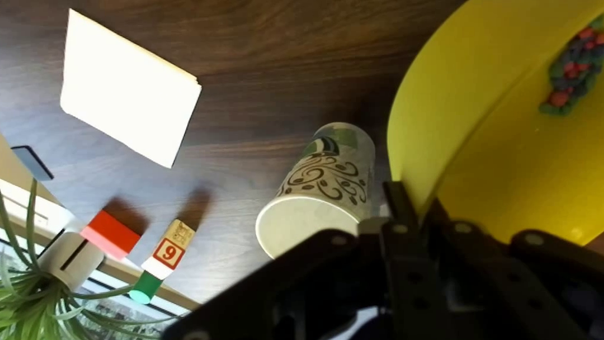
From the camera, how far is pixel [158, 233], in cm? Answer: Looks like 56.3 cm.
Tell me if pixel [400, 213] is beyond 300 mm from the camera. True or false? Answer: false
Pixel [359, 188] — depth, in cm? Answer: The camera is 31.8 cm from pixel [359, 188].
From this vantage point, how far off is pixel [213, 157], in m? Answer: Pixel [213, 157] sits about 0.451 m away.
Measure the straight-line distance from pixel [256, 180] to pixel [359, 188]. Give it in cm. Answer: Approximately 16.5 cm.
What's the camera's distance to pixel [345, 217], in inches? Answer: About 11.6 in.
